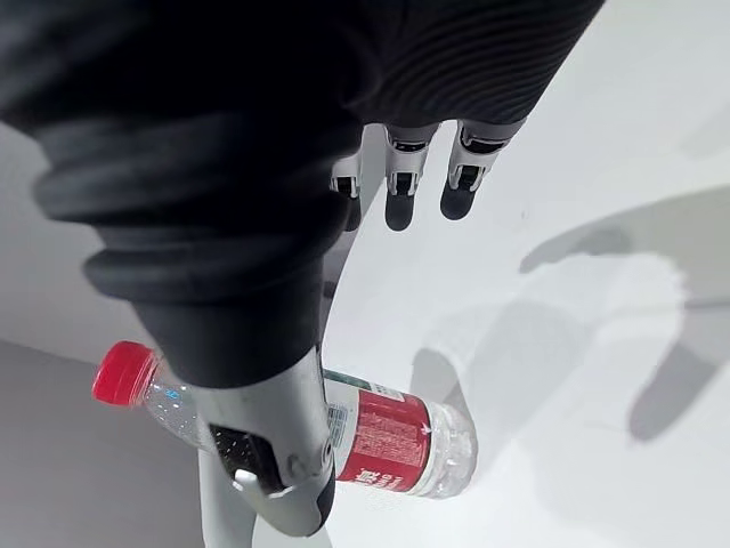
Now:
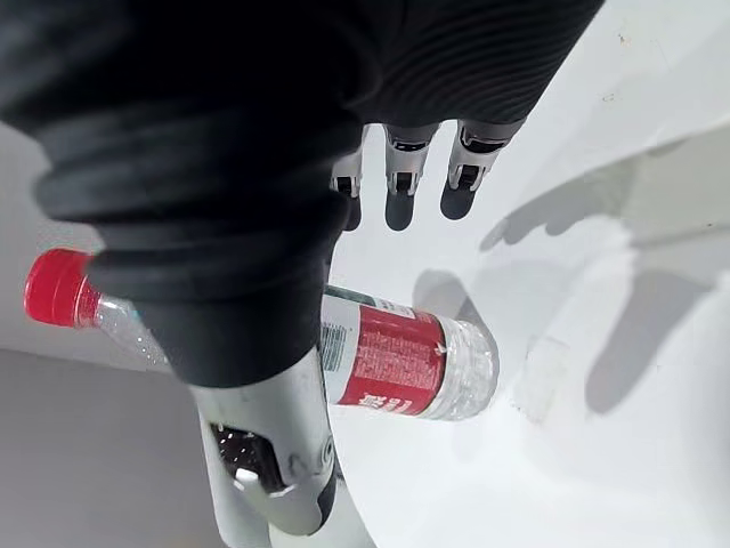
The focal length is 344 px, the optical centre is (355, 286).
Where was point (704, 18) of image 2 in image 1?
[550, 241]
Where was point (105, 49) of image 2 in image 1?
on the gripper
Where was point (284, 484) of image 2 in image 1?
on the gripper
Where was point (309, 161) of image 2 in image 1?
on the gripper
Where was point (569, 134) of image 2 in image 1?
[480, 283]
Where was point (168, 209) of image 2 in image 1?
on the gripper
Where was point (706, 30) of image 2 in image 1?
[549, 250]
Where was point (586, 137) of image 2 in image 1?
[487, 291]
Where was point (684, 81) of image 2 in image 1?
[533, 279]
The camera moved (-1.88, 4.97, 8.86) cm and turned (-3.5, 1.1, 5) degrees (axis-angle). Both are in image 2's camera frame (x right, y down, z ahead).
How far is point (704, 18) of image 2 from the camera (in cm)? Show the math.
Same point in image 1: (550, 241)
Lens distortion: too large to triangulate
Estimated depth ≈ 12.2 cm
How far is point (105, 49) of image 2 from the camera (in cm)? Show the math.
Same point in image 1: it moves with the camera, so can't triangulate
Estimated depth ≈ 3.3 cm
